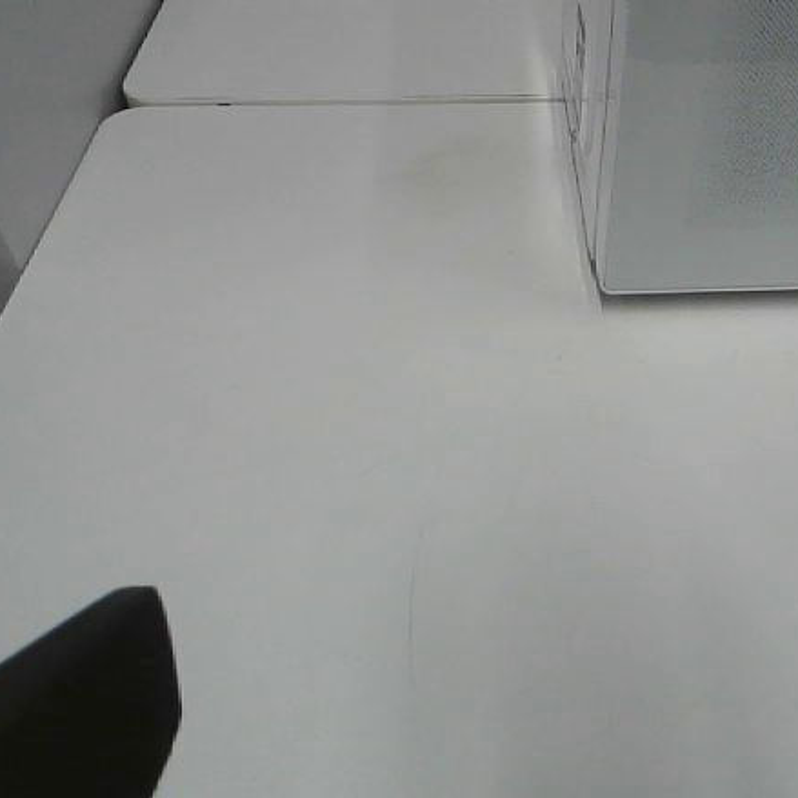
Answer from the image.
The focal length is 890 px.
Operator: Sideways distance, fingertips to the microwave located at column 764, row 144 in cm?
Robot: 12.7cm to the right
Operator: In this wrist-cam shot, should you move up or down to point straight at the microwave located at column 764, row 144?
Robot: up
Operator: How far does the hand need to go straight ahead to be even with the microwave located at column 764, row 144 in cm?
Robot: roughly 37.8cm
